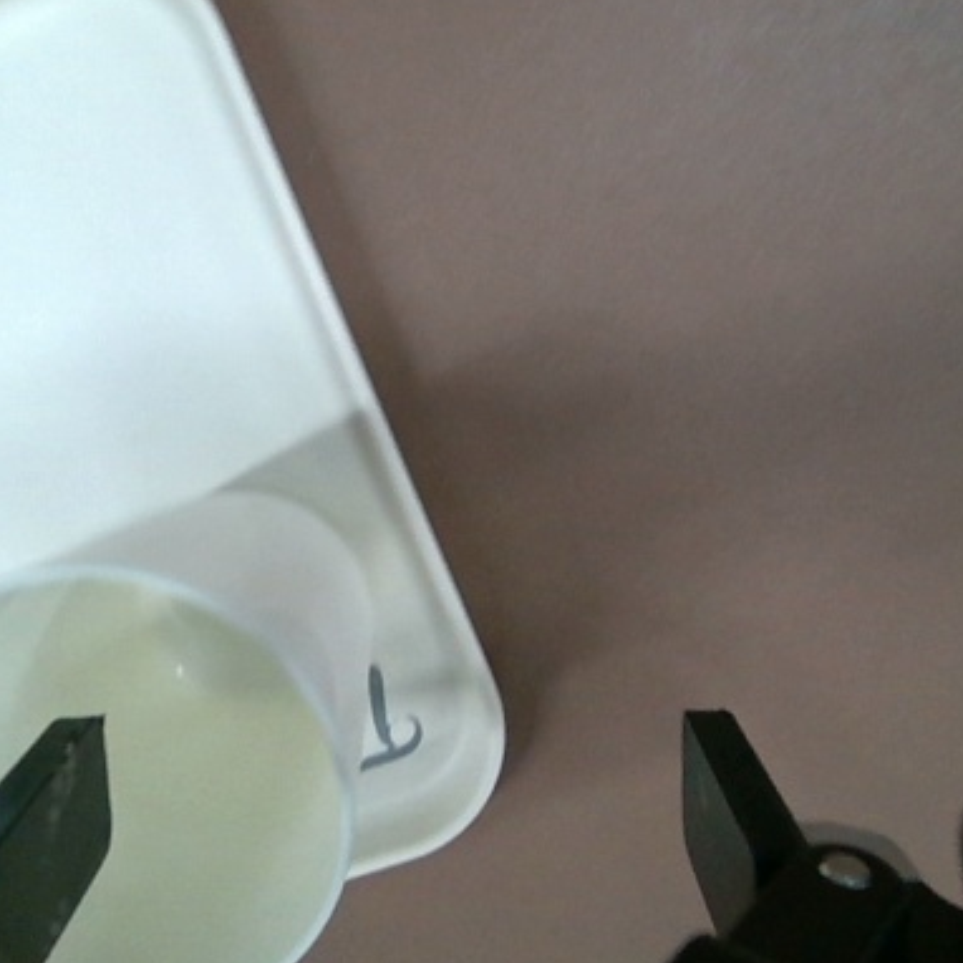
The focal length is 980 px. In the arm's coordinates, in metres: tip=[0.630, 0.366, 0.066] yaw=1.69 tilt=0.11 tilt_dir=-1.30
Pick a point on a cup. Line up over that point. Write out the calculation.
Cup: pixel (260, 760)
Where the gripper would land: (435, 607)
Error right in the picture ≈ -0.034 m
Error up in the picture ≈ -0.026 m
Picture right, in the arm's axes = (cos(yaw), sin(yaw)) = (cos(1.69), sin(1.69)) = (-0.119, 0.993)
Picture up, in the arm's axes = (-sin(yaw), cos(yaw)) = (-0.993, -0.119)
Move = error right · picture right + error up · picture up = -0.034 · (-0.119, 0.993) + (-0.026) · (-0.993, -0.119) = (0.030, -0.031) m
New position = tip + move = (0.630, 0.366) + (0.030, -0.031) = (0.660, 0.335) m
Distance to move = √(0.030² + (-0.031)²) = 0.043 m
Lined up already (within 0.02 m)? 0.043 ≥ 0.02, so no
